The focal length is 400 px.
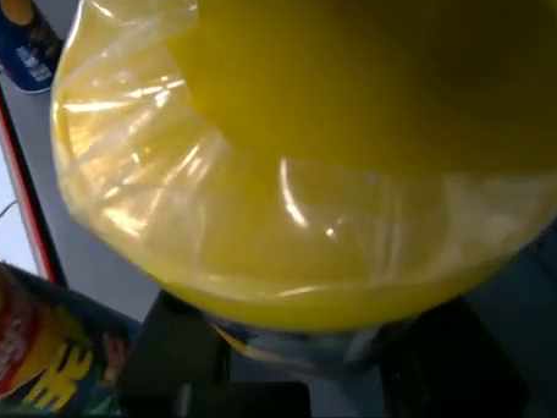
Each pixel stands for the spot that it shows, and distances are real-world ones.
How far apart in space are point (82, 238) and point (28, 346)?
0.672 ft

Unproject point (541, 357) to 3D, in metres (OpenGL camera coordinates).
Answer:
(0.153, -0.087, -0.239)

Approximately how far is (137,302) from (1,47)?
27.3 cm

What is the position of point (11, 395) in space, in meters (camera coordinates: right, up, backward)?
(-0.081, -0.057, -0.118)

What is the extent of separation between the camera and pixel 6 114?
0.389 metres

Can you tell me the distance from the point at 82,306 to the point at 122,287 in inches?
5.12

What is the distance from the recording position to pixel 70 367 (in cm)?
13.8

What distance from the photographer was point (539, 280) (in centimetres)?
25.8

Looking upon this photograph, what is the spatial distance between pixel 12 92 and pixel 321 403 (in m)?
0.416

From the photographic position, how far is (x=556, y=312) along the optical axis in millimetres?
249

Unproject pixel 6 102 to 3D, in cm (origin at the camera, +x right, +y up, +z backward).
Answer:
(-27.7, 10.9, -39.5)

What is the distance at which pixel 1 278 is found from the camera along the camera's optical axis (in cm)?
11.7

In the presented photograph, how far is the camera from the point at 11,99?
1.301 feet

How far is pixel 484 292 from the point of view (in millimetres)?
258

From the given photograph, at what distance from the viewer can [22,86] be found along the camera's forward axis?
1.283 feet

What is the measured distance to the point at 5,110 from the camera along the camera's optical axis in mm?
393
